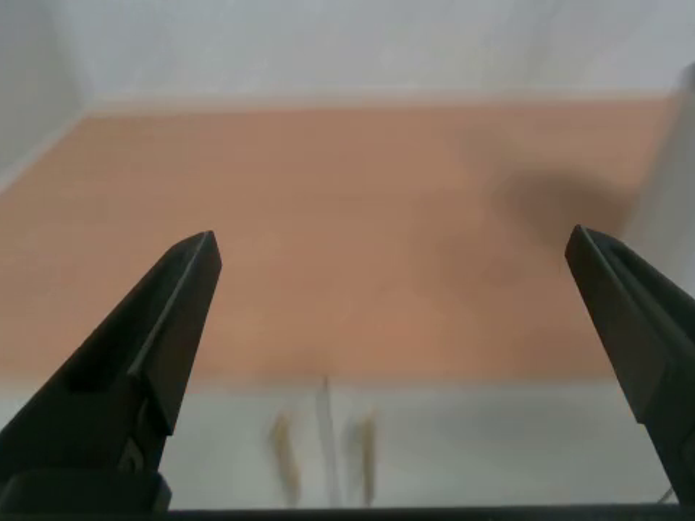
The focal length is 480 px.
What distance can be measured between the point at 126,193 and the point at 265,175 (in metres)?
0.170

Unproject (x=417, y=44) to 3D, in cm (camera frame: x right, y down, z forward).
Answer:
(11.4, -35.3, 76.6)

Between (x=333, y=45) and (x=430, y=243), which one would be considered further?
(x=333, y=45)

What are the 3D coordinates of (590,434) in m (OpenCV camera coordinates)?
(0.219, 0.157, 0.415)

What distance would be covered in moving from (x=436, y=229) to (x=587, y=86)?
19.94 inches

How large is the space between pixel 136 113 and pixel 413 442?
65.0cm

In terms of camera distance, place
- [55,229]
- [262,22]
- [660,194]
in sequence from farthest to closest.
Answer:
[262,22]
[55,229]
[660,194]

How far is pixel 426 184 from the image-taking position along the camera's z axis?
58.2cm

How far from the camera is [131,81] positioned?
815 millimetres

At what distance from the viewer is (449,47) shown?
768mm

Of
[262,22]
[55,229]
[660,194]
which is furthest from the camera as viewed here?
[262,22]

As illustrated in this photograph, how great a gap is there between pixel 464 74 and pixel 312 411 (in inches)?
25.01

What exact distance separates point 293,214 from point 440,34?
0.435m

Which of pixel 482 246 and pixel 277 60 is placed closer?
pixel 482 246

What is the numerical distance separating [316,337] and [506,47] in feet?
2.041

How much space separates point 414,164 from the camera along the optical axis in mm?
620

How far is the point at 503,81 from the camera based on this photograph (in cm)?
80.3

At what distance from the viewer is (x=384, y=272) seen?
0.464 meters

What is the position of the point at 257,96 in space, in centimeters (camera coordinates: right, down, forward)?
(-15.3, -27.9, 80.3)

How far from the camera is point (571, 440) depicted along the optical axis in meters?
0.421

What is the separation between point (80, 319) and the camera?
0.429 meters

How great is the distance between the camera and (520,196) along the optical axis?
559mm

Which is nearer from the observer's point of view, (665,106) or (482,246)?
(482,246)
